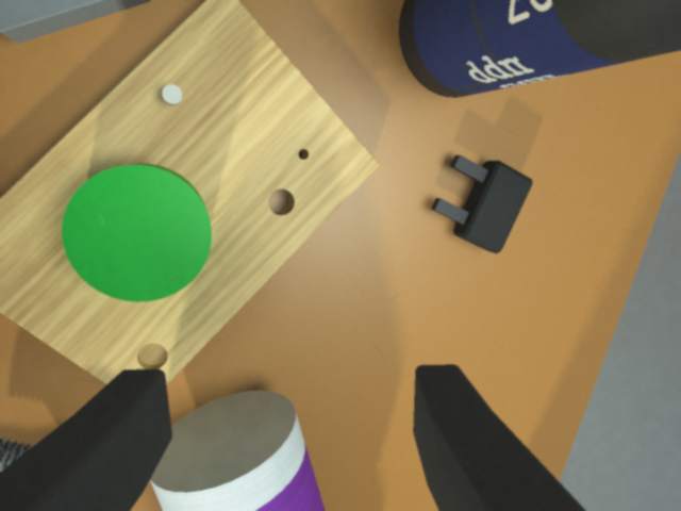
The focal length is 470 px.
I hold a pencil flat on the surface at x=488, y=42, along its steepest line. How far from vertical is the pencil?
approx. 0°
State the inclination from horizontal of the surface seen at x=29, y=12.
approx. 0°
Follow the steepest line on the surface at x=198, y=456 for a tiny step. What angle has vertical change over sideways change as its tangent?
approx. 90°
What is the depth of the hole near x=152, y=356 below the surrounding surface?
approx. 5 mm
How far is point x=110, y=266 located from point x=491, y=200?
approx. 166 mm
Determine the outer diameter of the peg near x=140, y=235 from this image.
approx. 46 mm
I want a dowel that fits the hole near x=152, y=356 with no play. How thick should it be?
approx. 12 mm
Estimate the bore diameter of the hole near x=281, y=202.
approx. 11 mm
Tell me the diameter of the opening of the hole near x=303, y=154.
approx. 4 mm
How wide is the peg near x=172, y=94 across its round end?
approx. 7 mm
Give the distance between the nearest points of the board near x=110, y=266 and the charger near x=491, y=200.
approx. 35 mm
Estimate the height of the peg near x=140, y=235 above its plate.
approx. 28 mm
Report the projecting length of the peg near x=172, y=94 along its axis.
approx. 7 mm
